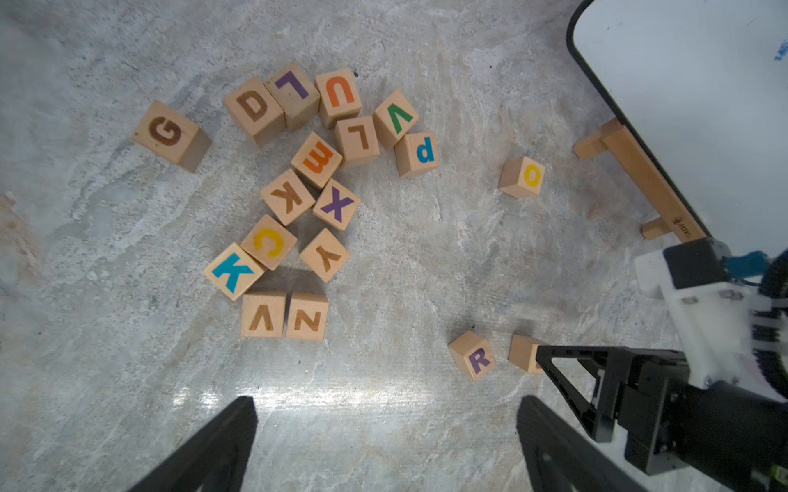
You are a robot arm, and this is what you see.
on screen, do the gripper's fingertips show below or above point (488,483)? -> above
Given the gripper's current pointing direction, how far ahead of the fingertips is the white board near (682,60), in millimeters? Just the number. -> 218
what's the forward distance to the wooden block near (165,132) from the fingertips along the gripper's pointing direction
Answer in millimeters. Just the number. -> 137
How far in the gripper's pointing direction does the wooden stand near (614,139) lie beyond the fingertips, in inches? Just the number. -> 9.3
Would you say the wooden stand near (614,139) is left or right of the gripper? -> right
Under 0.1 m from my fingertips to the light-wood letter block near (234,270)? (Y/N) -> N
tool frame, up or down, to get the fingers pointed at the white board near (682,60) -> up
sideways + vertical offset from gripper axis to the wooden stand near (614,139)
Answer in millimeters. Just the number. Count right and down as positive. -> 230, -57
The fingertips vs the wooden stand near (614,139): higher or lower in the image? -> lower
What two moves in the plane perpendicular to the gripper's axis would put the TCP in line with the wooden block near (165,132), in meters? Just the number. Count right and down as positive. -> -0.149, -0.071
